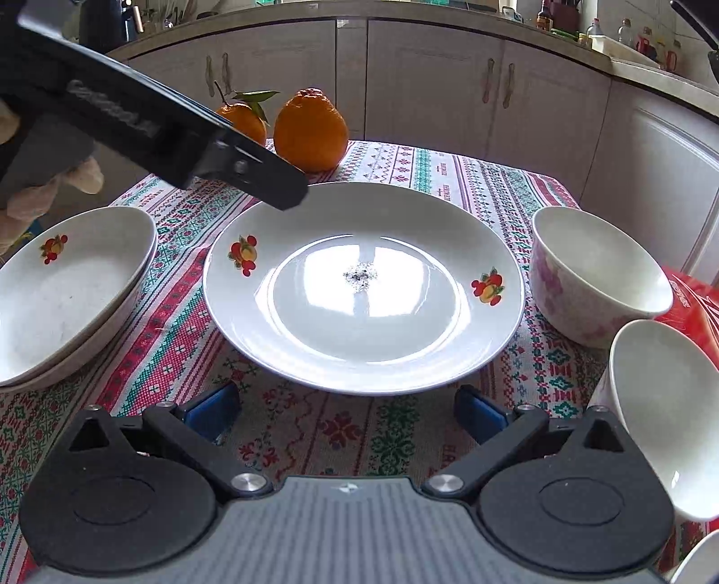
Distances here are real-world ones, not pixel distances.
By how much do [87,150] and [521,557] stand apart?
0.19 m

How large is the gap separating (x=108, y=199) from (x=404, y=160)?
1433 mm

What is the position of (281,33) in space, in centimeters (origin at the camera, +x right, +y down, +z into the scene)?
(-18.8, -78.7, 70.4)

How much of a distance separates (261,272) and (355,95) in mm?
866

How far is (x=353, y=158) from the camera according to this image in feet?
1.24

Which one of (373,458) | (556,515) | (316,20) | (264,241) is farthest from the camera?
(316,20)

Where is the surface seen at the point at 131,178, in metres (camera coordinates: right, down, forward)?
(-0.889, -0.536, 1.091)

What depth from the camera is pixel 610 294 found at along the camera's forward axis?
191mm

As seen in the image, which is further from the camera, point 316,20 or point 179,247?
point 316,20

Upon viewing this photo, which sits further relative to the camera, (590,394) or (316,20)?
(316,20)

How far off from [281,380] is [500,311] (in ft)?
0.39

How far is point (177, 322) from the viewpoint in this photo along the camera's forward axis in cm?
18.6

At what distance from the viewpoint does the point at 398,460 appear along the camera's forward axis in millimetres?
133

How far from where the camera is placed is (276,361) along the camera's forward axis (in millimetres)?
137

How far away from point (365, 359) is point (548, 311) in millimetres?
114

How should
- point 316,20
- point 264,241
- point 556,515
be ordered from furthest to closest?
point 316,20
point 264,241
point 556,515

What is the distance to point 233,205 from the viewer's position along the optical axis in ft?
0.96

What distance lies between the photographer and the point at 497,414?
99 millimetres

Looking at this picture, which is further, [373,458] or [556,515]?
[373,458]

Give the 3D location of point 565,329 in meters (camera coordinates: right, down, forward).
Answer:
(0.129, 0.012, 0.168)

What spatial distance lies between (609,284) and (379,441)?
0.20 metres

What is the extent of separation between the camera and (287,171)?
0.410 ft

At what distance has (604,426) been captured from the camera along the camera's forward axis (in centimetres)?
7.1
